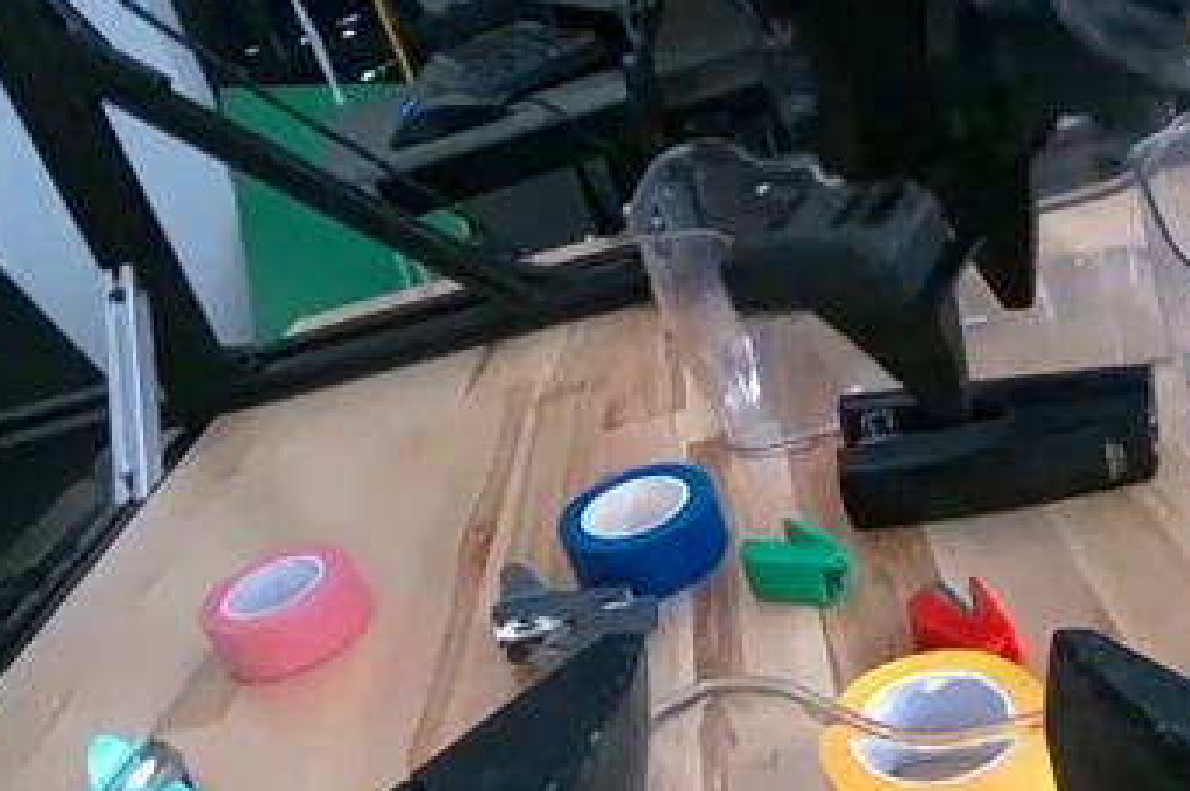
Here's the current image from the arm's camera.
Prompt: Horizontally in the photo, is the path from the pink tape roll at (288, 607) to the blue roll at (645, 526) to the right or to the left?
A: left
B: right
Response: B

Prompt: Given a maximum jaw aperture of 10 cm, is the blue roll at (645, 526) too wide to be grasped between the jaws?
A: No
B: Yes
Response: A

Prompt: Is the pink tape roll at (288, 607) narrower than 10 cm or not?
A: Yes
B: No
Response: A

